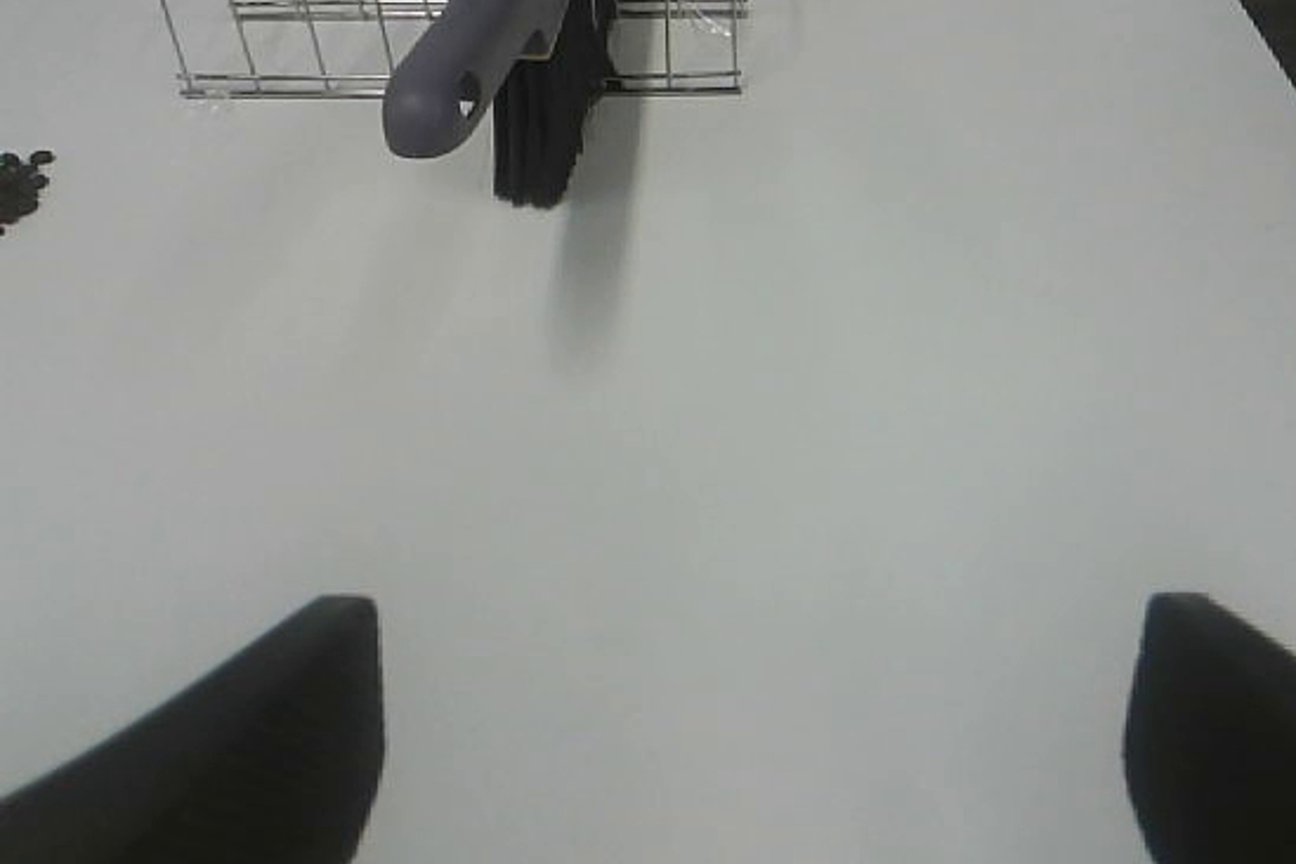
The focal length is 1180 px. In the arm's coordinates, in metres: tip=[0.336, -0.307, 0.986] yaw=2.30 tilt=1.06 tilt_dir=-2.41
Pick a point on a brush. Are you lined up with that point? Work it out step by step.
Brush: pixel (511, 12)
Spot straight below the gripper: below the image
Offset right in the image ~ -0.084 m
Offset up in the image ~ 0.322 m
Image right, in the arm's axes = (cos(yaw), sin(yaw)) = (cos(2.30), sin(2.30)) = (-0.666, 0.746)
Image up, in the arm's axes = (-sin(yaw), cos(yaw)) = (-0.746, -0.666)
Move = offset right * image right + offset up * image up = -0.084 * (-0.666, 0.746) + 0.322 * (-0.746, -0.666) = (-0.184, -0.277) m
Goal = tip + move = (0.336, -0.307) + (-0.184, -0.277) = (0.152, -0.584) m
Distance to move = sqrt((-0.184)**2 + (-0.277)**2) = 0.333 m
Lined up (within 0.02 m)? 0.333 >= 0.02, so no
